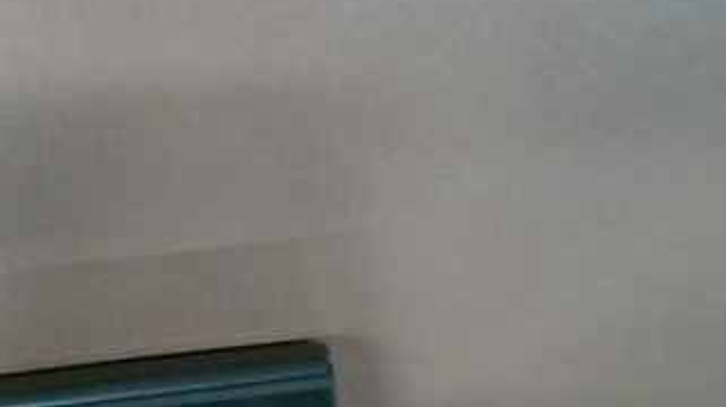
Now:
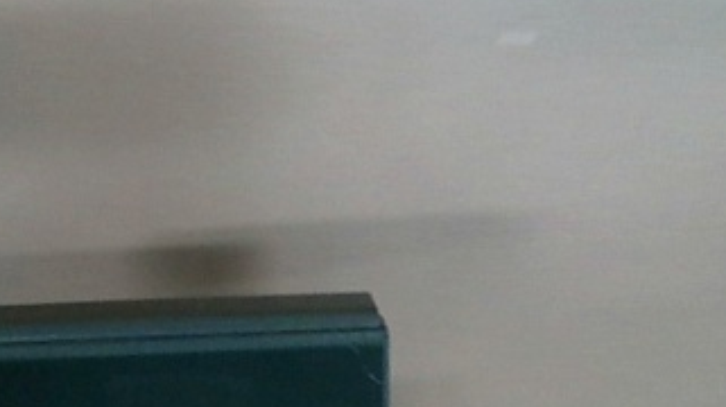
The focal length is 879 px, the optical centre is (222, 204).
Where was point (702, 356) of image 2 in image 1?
out of view
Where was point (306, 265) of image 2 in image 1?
out of view
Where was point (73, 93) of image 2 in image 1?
out of view
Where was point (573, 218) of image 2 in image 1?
out of view
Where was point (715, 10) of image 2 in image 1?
out of view
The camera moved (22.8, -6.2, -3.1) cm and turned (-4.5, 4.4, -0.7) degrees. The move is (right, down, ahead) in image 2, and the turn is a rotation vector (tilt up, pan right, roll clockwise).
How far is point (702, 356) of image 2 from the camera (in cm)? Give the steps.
Match in image 1: out of view, so can't triangulate
Depth ~ 19.2 cm
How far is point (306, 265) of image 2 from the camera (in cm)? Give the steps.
Match in image 1: out of view, so can't triangulate
Depth ~ 18.4 cm
